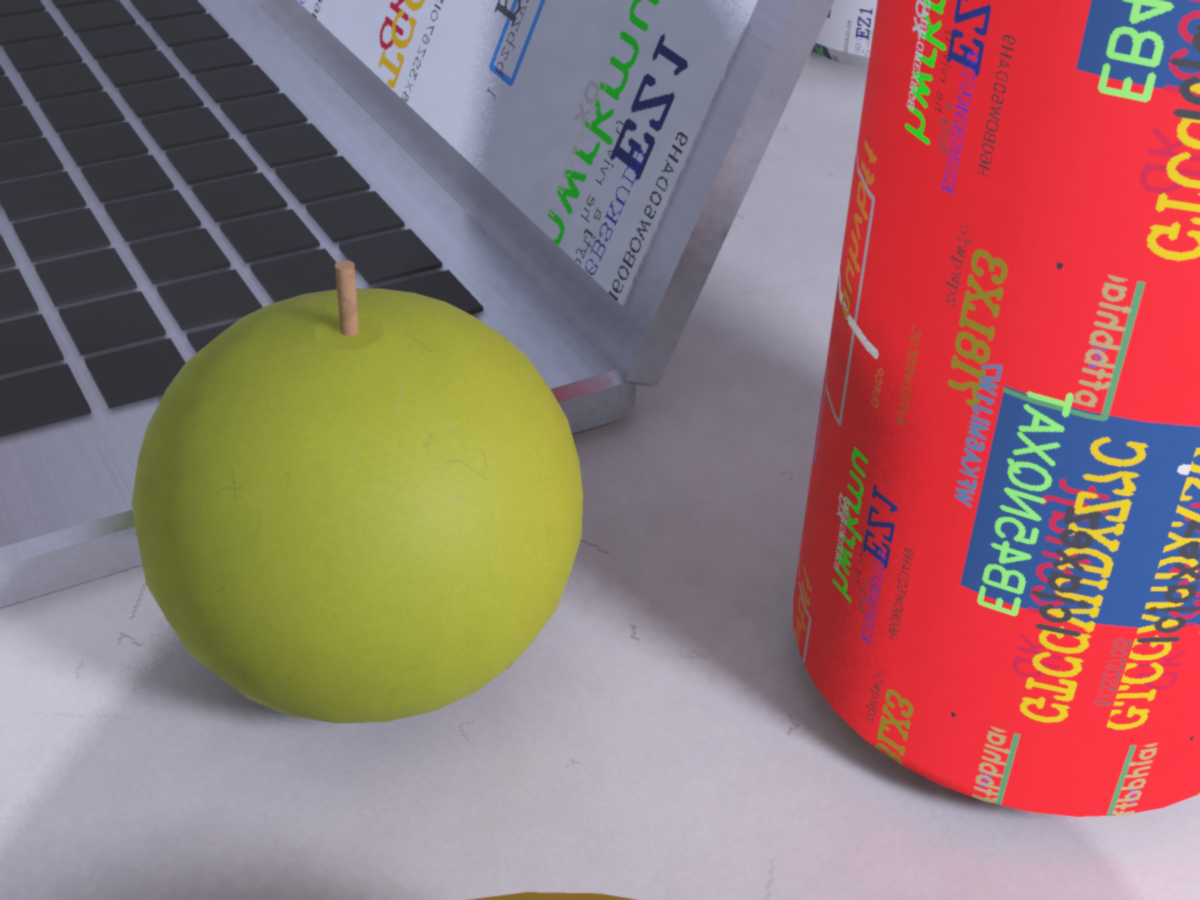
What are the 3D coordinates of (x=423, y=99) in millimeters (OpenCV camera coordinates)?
(-40, -79, 354)

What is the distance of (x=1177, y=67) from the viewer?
15.3 cm

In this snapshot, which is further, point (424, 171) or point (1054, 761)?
point (424, 171)

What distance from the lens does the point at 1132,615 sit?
0.193 m

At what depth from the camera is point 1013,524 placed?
0.624 ft

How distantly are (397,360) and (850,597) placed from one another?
0.070 metres

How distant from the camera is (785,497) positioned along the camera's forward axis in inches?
11.02

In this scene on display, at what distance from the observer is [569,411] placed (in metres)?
0.287

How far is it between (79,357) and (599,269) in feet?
0.320

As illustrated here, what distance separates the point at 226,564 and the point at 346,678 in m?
0.022

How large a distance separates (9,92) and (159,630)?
186mm

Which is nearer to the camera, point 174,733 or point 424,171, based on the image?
point 174,733

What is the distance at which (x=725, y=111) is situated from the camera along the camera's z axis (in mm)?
273

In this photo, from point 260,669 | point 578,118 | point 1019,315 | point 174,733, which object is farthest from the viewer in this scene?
point 578,118

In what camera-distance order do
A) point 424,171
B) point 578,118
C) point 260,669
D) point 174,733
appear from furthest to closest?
point 424,171
point 578,118
point 174,733
point 260,669

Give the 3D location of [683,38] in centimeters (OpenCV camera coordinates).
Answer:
(1.5, -7.4, 28.3)

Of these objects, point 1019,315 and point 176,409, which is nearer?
point 1019,315

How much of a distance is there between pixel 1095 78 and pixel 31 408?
191 mm

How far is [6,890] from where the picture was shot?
0.207 m

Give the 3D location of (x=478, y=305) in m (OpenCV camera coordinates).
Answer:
(-0.024, -0.028, 0.304)

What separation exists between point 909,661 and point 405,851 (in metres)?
0.074

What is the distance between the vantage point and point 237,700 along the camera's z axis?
236 millimetres

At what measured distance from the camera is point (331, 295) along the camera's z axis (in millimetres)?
221
